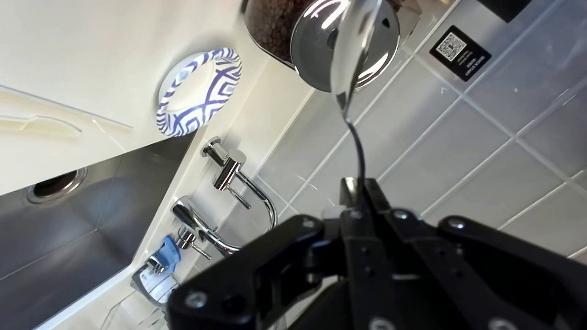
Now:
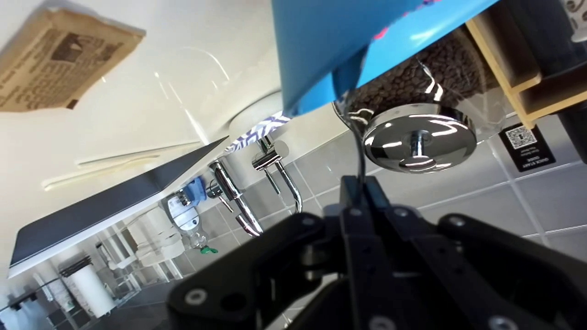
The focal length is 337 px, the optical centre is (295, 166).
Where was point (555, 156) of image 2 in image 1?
[489, 51]
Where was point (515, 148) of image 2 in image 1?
[451, 60]
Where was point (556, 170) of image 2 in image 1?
[496, 64]
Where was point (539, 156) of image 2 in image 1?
[476, 58]
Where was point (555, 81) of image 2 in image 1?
out of view
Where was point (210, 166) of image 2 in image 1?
[173, 210]
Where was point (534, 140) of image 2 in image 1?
[464, 44]
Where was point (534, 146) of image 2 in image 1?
[467, 50]
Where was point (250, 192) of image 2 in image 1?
[224, 231]
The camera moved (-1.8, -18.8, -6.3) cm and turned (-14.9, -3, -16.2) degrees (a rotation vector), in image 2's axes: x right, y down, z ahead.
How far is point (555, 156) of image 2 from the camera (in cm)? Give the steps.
In image 1: (489, 51)
Lens distortion: small
Without the rotation = (489, 51) rotated by (14.9, 3, 16.2) degrees = (579, 11)
Disparity in y = 11 − 156 = -145 px
Pixels from centre = 11 − 166 = -155 px
Depth = (focal length × move down − pixels from centre × move ahead) ÷ disparity = (337 × (-18.8) − (-155) × (-6.3)) ÷ (-145) = (-6335.6 − 976.5) ÷ (-145) = -7312.1 ÷ (-145) = 50.4 cm
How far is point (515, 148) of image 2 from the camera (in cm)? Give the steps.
In image 1: (451, 60)
Lens distortion: small
Without the rotation = (451, 60) rotated by (14.9, 3, 16.2) degrees = (532, 9)
Disparity in y = 9 − 148 = -139 px
Pixels from centre = 9 − 166 = -157 px
Depth = (focal length × move down − pixels from centre × move ahead) ÷ disparity = (337 × (-18.8) − (-157) × (-6.3)) ÷ (-139) = (-6335.6 − 989.1) ÷ (-139) = -7324.7 ÷ (-139) = 52.7 cm
